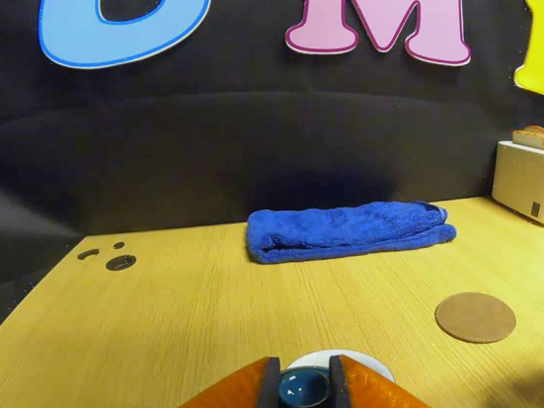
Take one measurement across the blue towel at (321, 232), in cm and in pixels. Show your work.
True size: about 34.1 cm
Opposite edges: (246, 238), (445, 223)
Size in pixels = sqrt((445 - 246)^2 + (238 - 223)^2) = 200 px
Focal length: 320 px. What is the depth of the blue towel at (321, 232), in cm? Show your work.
Distance from the camera = focal length * true size / size in pixels = 320 * 34.1 / 200 = 54.6 cm
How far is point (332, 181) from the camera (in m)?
0.602
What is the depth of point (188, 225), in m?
0.601
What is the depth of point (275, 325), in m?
0.336
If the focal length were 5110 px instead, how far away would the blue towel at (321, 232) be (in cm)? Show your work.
Distance from the camera = focal length * true size / size in pixels = 5110 * 34.1 / 200 = 871.3 cm
